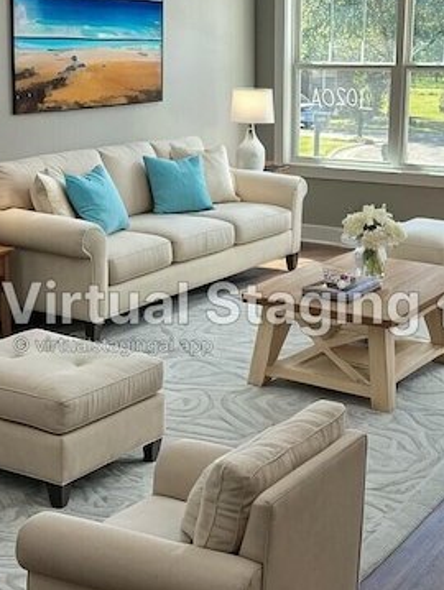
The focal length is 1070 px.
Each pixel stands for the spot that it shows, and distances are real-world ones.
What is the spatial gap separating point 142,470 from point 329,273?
1.66 meters

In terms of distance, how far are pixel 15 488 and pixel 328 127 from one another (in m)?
5.33

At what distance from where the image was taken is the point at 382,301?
490cm

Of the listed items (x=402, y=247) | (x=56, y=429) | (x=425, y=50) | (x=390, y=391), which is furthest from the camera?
(x=425, y=50)

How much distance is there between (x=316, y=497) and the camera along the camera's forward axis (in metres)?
2.44

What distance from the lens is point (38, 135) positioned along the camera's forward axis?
21.5 ft

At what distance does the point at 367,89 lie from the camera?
833 cm

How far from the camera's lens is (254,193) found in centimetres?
745

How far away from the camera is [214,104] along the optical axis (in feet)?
27.1

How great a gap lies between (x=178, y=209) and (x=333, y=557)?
4.48 meters

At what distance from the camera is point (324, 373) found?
5.03 metres

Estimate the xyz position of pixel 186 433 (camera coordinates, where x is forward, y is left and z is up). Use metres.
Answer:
(4.47, 0.15, -0.58)

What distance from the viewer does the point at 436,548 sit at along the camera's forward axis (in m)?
3.52

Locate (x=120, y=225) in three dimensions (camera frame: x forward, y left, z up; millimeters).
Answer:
(6241, 585, 400)

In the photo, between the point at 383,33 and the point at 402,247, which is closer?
the point at 402,247

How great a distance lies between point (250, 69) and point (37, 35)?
2705 millimetres

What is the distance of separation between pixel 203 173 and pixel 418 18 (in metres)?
2.24

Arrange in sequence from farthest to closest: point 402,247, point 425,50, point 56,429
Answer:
point 425,50
point 402,247
point 56,429

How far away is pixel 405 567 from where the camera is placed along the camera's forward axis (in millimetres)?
3389

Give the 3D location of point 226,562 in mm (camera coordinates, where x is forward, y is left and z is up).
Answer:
(2272, -9, -571)

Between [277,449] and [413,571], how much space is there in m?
1.20

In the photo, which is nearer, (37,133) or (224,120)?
(37,133)

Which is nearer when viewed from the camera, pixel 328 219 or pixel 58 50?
pixel 58 50
